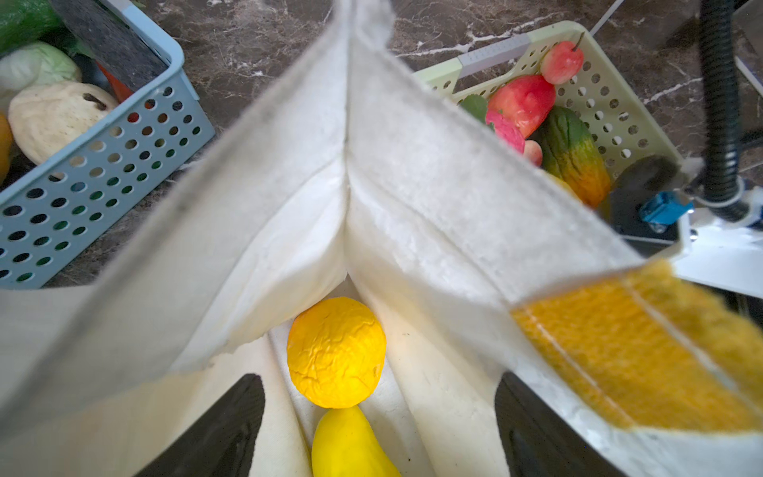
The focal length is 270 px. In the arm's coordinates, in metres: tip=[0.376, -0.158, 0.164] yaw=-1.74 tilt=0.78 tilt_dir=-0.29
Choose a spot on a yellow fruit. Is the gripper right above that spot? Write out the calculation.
Yellow fruit: at (337, 340)
Going straight down, the gripper lands at: (360, 364)
Gap right in the image ≈ -0.016 m
Gap up in the image ≈ 0.015 m
Image right, in the arm's axes = (cos(yaw), sin(yaw)) = (cos(-1.74), sin(-1.74)) = (-0.168, -0.986)
Image up, in the arm's axes = (-sin(yaw), cos(yaw)) = (0.986, -0.168)
Move = gap right * image right + gap up * image up = -0.016 * (-0.168, -0.986) + 0.015 * (0.986, -0.168) = (0.017, 0.013) m
New position = tip + move = (0.376, -0.158) + (0.017, 0.013) = (0.393, -0.145) m
Distance to move = sqrt(0.017^2 + 0.013^2) = 0.021 m
Lined up (within 0.02 m)? 0.021 >= 0.02, so no
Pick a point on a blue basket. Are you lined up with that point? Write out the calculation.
Blue basket: at (75, 194)
Going straight down, the gripper lands at: (360, 364)
Gap right in the image ≈ -0.209 m
Gap up in the image ≈ 0.110 m
Image right, in the arm's axes = (cos(yaw), sin(yaw)) = (cos(-1.74), sin(-1.74)) = (-0.168, -0.986)
Image up, in the arm's axes = (-sin(yaw), cos(yaw)) = (0.986, -0.168)
Move = gap right * image right + gap up * image up = -0.209 * (-0.168, -0.986) + 0.110 * (0.986, -0.168) = (0.144, 0.188) m
New position = tip + move = (0.376, -0.158) + (0.144, 0.188) = (0.520, 0.030) m
Distance to move = sqrt(0.144^2 + 0.188^2) = 0.237 m
Lined up (within 0.02 m)? 0.237 >= 0.02, so no
